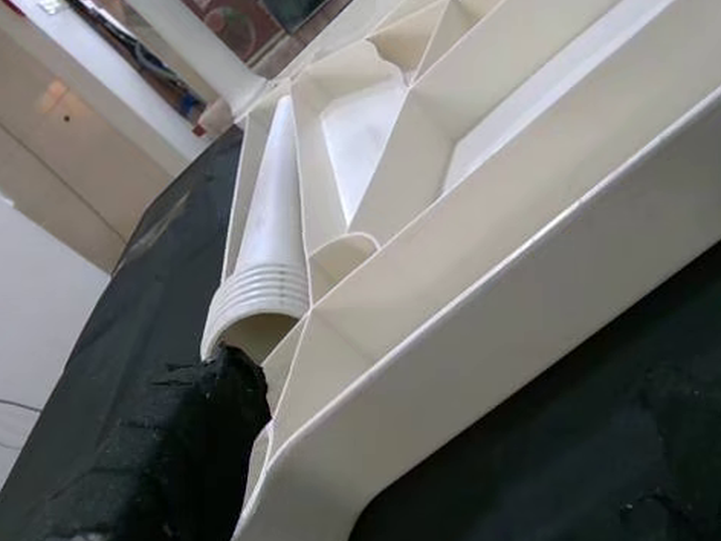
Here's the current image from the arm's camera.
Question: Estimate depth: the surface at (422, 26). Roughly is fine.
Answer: about 38 centimeters

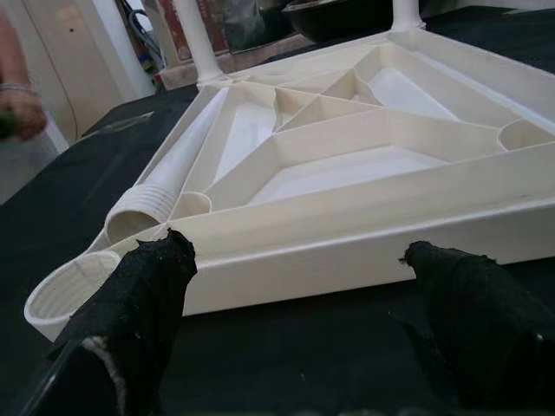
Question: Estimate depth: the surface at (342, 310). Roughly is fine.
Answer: about 17 centimeters

